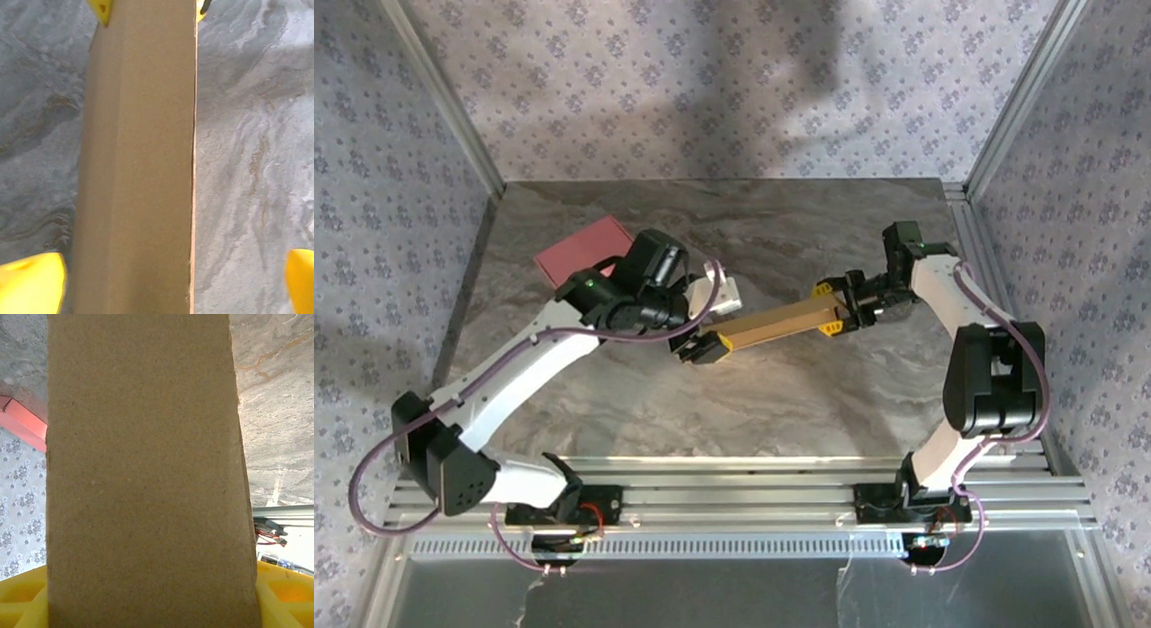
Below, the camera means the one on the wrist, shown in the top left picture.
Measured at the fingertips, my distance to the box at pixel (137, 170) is 0.059 m.
